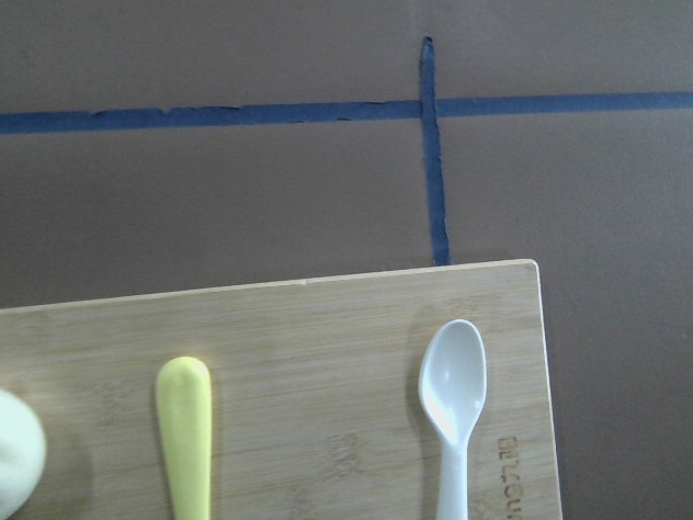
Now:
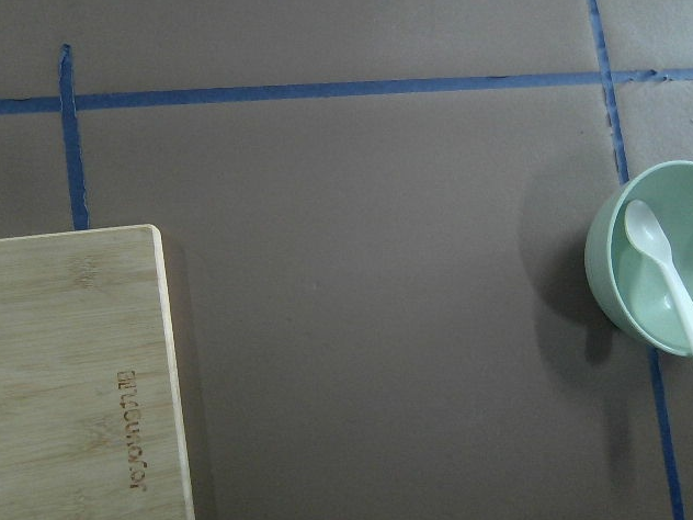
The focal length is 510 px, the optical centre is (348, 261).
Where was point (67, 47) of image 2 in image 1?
[430, 41]
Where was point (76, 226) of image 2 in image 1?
[437, 256]
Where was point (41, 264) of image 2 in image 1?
[418, 306]
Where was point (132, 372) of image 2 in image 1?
[513, 438]
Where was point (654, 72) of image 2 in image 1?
out of view
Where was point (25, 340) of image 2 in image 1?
[402, 397]
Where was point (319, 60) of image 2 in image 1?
[691, 65]
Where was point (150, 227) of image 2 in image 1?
[533, 264]
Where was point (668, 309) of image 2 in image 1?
out of view
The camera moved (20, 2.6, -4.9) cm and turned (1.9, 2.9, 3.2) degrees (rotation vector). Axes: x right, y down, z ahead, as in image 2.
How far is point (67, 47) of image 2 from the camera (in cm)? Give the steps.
Match in image 1: (430, 41)
Lens distortion: small
Without the rotation = (430, 41) rotated by (-1.9, -2.9, -3.2) degrees = (391, 59)
Disparity in x = 391 - 67 = 324 px
Pixels from centre = 391 - 348 = 43 px
Depth = (focal length · move right - pixels from centre · move ahead) / disparity = (510 · 20 - 43 · (-4.9)) / 324 = (10200 - (-210.7)) / 324 = 10410.7 / 324 = 32.1 cm
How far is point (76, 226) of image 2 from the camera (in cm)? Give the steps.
Match in image 1: (437, 256)
Lens distortion: small
Without the rotation = (437, 256) rotated by (-1.9, -2.9, -3.2) degrees = (411, 269)
Disparity in x = 411 - 76 = 335 px
Pixels from centre = 411 - 348 = 63 px
Depth = (focal length · move right - pixels from centre · move ahead) / disparity = (510 · 20 - 63 · (-4.9)) / 335 = (10200 - (-308.7)) / 335 = 10508.7 / 335 = 31.4 cm
